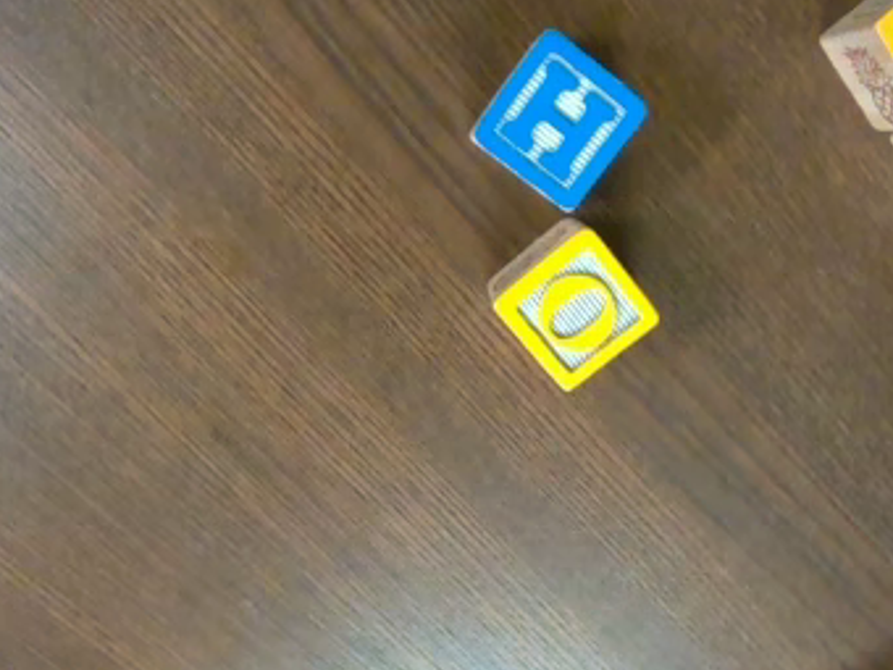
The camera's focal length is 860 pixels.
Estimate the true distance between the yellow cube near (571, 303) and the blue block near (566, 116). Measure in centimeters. 4.3
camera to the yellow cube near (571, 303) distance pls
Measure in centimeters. 20.9
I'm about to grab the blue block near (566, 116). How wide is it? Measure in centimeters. 3.0
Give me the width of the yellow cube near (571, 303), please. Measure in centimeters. 3.0
